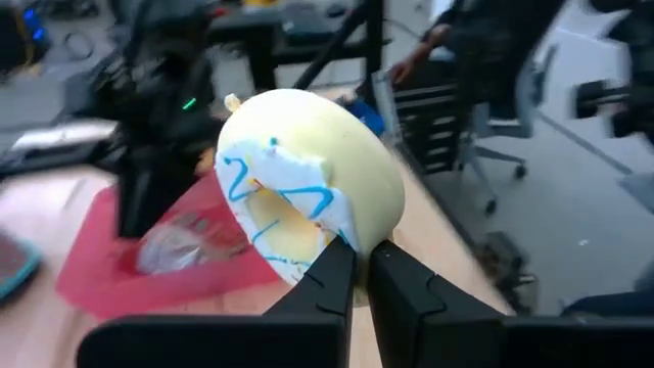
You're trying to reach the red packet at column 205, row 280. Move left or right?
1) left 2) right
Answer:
1
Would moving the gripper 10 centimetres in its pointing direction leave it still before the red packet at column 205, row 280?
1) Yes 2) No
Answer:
1
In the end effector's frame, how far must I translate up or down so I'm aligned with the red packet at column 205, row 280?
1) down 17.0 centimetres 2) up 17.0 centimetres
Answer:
1
